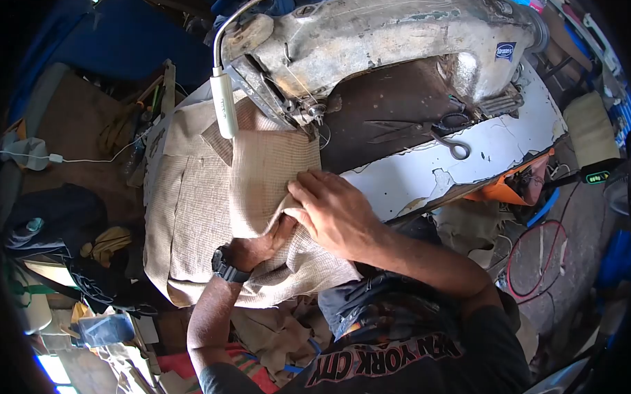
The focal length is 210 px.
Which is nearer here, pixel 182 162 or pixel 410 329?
pixel 410 329

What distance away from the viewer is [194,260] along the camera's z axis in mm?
406

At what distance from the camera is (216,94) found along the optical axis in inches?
7.82

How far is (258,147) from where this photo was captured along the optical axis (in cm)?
30.2

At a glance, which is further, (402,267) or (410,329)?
(410,329)

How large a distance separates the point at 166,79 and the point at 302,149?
953mm

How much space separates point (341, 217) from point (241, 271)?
0.183 meters

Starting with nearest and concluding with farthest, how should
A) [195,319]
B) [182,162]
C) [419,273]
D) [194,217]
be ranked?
[419,273] < [195,319] < [194,217] < [182,162]

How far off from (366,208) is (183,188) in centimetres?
43.3

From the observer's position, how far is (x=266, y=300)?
0.449 meters

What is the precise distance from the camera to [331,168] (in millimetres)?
351

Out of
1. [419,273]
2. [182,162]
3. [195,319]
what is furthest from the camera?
[182,162]

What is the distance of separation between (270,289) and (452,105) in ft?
1.777

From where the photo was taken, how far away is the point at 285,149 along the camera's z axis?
1.115 feet

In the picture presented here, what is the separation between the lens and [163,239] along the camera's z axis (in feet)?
1.464

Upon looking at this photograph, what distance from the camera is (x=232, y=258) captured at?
31.1cm

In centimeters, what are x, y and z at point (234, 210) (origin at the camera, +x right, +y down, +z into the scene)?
(-11.6, 2.0, 28.8)

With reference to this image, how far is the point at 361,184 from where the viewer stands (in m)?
0.332

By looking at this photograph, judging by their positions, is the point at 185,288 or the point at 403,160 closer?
the point at 403,160

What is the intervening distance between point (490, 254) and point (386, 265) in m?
0.999

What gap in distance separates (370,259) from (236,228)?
7.51 inches

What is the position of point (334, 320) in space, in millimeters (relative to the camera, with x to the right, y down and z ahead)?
(49, 337, 507)

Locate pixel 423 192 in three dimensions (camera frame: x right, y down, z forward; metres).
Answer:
(0.168, -0.007, 0.300)
